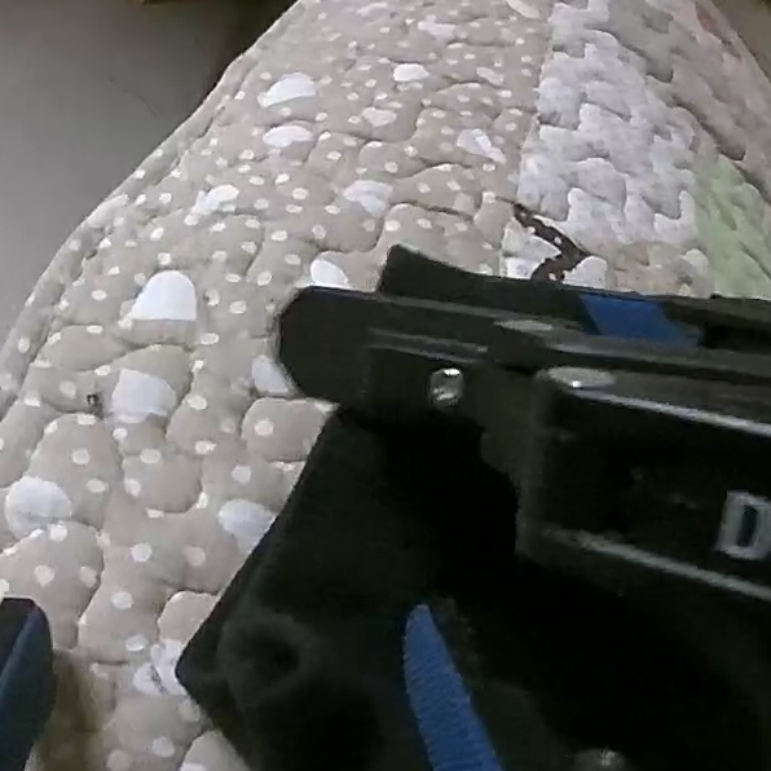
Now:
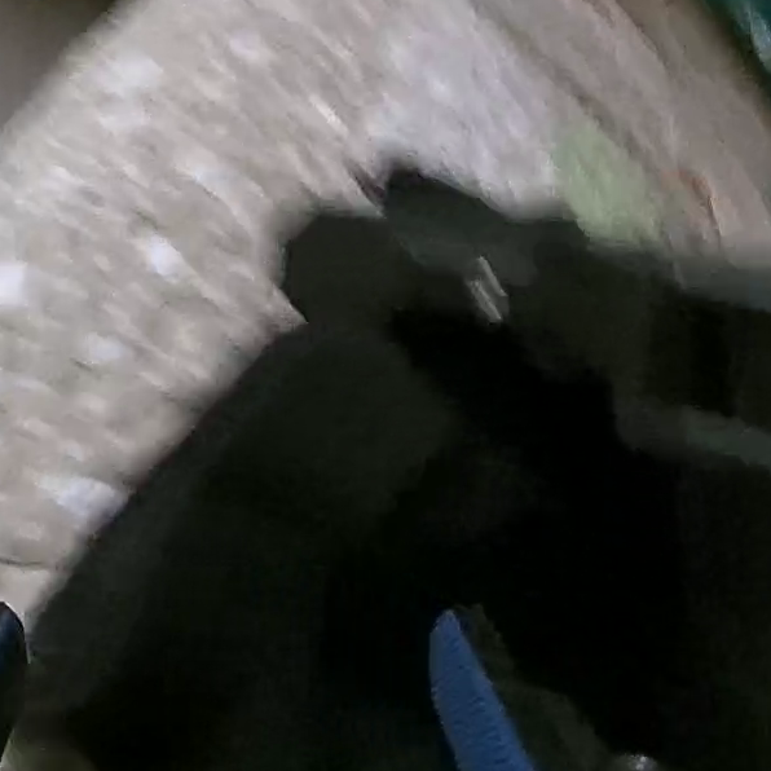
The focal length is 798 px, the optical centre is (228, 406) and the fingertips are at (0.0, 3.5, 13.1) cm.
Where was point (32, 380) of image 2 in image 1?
[196, 398]
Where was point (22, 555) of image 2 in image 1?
[183, 577]
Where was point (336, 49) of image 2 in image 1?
[489, 77]
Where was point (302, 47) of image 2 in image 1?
[455, 73]
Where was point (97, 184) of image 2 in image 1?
[259, 202]
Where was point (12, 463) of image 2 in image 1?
[174, 482]
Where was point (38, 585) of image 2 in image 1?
[198, 607]
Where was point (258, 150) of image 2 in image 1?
[417, 176]
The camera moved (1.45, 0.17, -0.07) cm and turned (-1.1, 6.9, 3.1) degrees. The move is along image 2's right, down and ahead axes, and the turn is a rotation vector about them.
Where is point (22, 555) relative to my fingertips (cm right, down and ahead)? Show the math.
In image 1: (183, 577)
Lens distortion: too large to triangulate
Depth ≈ 13.8 cm
Right of the camera ≈ -3.7 cm
Down from the camera ≈ 2.7 cm
From the fingertips = (right, down, depth) - fingertips = (-3.7, 2.7, 13.8) - (0.0, 3.5, 13.1) = (-3.7, -0.8, 0.7) cm
Would closing now pinch that exact spot? maybe
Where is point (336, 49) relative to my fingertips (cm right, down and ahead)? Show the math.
In image 1: (489, 77)
Lens distortion: too large to triangulate
Depth ≈ 23.0 cm
Right of the camera ≈ 3.4 cm
Down from the camera ≈ -11.1 cm
From the fingertips = (right, down, depth) - fingertips = (3.4, -11.1, 23.0) - (0.0, 3.5, 13.1) = (3.4, -14.6, 9.9) cm
Would closing now pinch that exact spot? no
